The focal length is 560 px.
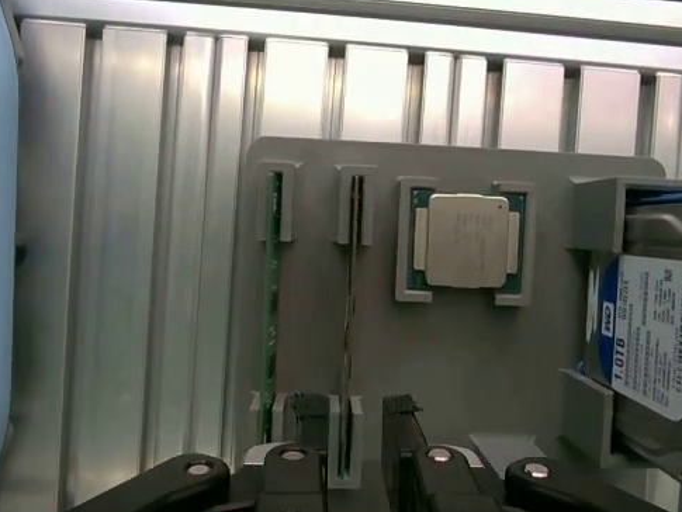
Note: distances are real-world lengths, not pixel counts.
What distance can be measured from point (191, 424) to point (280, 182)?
0.13m

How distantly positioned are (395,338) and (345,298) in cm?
3.1

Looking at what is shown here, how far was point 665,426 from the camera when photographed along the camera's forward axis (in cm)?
20.9

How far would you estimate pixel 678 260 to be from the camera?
0.673ft

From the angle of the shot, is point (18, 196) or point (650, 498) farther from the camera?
point (650, 498)

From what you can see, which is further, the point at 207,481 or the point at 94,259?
the point at 94,259

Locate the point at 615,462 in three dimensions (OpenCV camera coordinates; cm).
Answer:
(11.9, 8.9, 24.3)

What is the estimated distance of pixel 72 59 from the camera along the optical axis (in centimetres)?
26.4

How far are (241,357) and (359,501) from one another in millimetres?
91

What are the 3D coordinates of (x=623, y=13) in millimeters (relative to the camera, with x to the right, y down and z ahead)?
(144, -124, 279)

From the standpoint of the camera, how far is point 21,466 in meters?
0.27

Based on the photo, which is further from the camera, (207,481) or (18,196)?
(18,196)

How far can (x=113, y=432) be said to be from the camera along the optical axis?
276mm

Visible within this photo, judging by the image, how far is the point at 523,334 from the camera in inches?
10.86

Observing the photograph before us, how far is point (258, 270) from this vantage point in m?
0.27

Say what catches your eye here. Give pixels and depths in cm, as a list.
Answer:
- ram (350, 303): 26.1 cm
- grey holder (474, 359): 27.5 cm

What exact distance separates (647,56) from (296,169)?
0.625 feet

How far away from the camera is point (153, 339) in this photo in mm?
276
